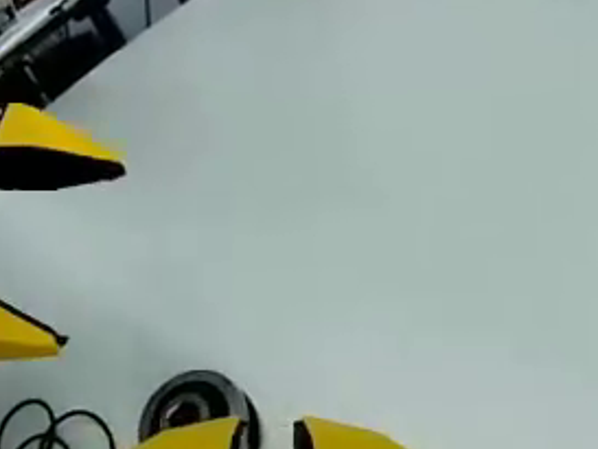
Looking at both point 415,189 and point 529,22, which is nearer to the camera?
point 415,189

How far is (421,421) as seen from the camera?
0.141 m

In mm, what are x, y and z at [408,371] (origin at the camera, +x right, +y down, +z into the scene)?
(39, 52, 155)

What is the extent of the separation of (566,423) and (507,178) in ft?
0.387

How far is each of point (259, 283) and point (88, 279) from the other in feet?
0.372

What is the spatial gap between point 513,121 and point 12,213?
396 mm

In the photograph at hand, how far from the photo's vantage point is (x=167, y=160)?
1.047 ft

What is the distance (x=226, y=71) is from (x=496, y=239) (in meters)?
0.306

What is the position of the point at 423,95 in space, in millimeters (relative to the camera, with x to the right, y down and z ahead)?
(78, -78, 271)

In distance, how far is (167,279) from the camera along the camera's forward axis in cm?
23.0

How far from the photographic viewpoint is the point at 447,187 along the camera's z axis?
0.694 feet

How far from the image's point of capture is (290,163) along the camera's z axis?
26.6 cm

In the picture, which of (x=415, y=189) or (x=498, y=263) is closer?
(x=498, y=263)

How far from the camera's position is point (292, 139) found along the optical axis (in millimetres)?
285

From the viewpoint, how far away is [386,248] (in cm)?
19.9

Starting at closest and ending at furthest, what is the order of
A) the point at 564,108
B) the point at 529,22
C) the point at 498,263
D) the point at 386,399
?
the point at 386,399, the point at 498,263, the point at 564,108, the point at 529,22

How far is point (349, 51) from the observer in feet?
1.146

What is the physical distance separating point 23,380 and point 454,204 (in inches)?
9.31

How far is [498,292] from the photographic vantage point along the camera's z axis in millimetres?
165

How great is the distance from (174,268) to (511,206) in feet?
0.547

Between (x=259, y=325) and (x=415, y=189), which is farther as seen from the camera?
(x=415, y=189)

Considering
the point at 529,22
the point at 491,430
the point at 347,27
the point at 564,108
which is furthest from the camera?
the point at 347,27

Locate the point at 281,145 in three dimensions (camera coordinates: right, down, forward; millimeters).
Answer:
(-11, -48, 282)
